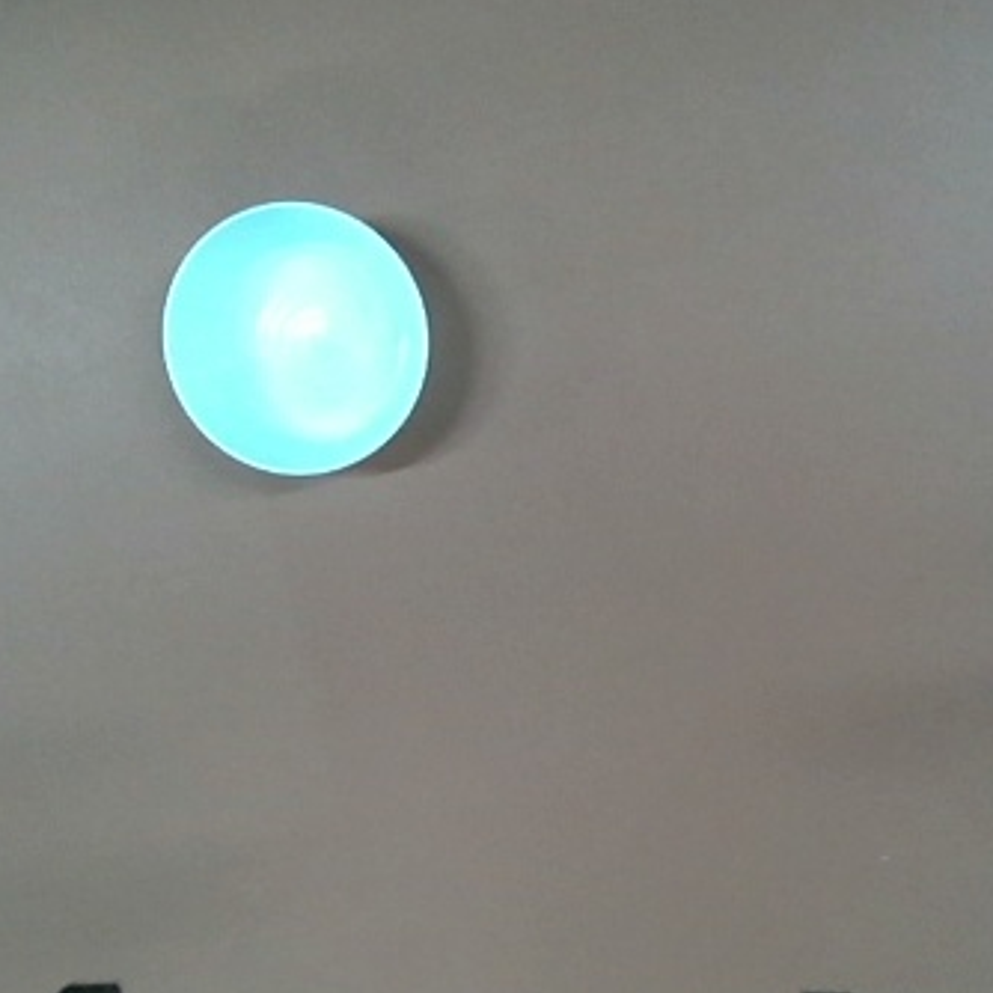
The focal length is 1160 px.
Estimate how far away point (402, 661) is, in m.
0.58
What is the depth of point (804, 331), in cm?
54.3
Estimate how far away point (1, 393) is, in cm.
56.7
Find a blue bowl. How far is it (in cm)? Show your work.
Location: (292, 310)
Edge pixels: (295, 203), (295, 474)
Size in the image = 474 - 203 = 271 px
Actual size ≈ 12.2 cm
Distance = focal length · actual size / size in the image = 1160 · 12.2 / 271 = 52.2 cm
